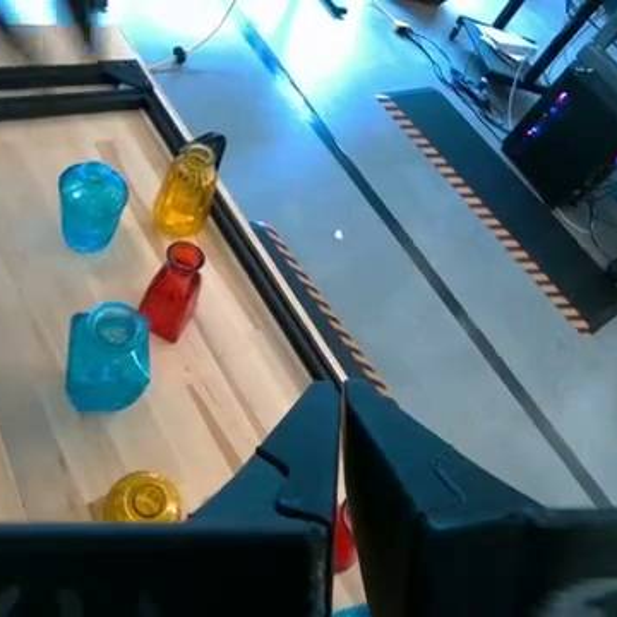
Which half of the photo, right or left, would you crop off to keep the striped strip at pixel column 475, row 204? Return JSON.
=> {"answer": "left"}
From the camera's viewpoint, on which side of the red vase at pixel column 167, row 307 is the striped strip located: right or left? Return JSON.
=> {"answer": "right"}
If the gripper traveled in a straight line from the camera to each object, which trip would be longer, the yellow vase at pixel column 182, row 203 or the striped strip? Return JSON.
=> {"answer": "the striped strip"}
